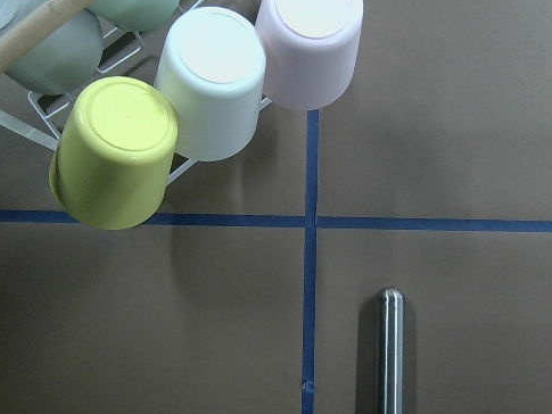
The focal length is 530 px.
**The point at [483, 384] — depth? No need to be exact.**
42 centimetres.

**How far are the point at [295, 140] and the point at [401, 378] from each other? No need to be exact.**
21 centimetres.

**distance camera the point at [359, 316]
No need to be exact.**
43 centimetres.

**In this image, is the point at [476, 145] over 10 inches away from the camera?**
Yes.

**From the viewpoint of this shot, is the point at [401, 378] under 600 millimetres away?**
Yes.

